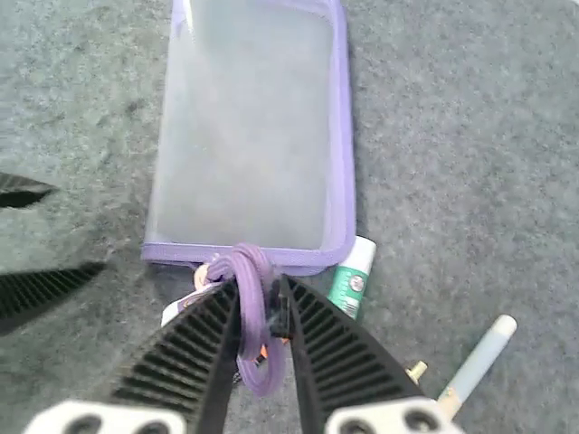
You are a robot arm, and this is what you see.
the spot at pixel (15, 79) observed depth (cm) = 27.5
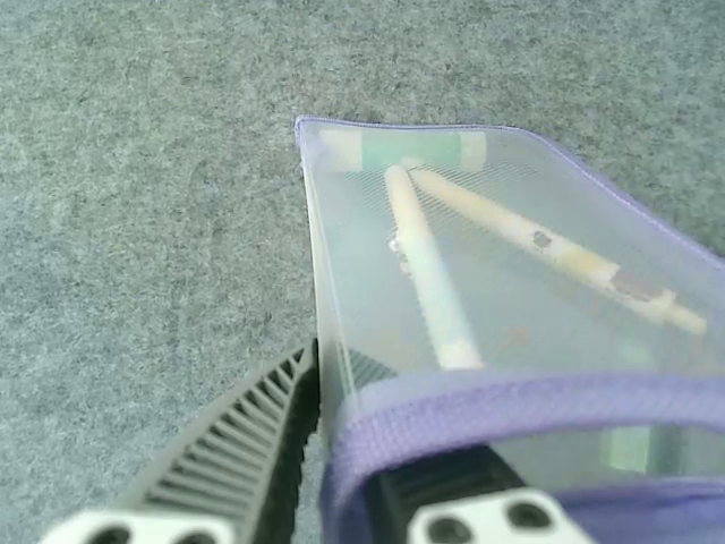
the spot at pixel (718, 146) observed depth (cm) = 27.4
